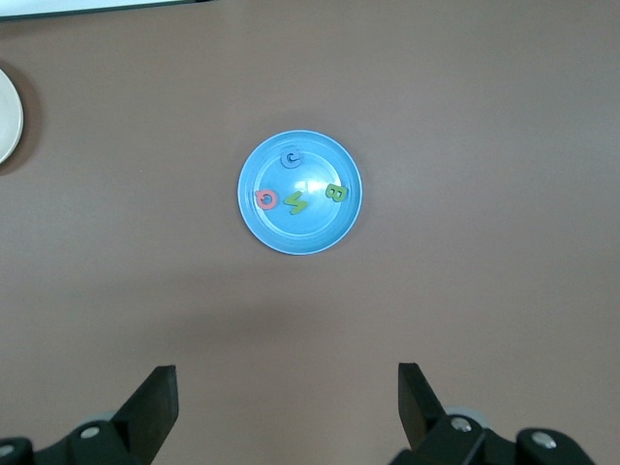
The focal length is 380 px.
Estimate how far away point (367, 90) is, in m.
0.617
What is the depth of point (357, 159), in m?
0.622
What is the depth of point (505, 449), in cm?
10.0
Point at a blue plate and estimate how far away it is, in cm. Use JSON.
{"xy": [300, 181], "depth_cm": 61.7}
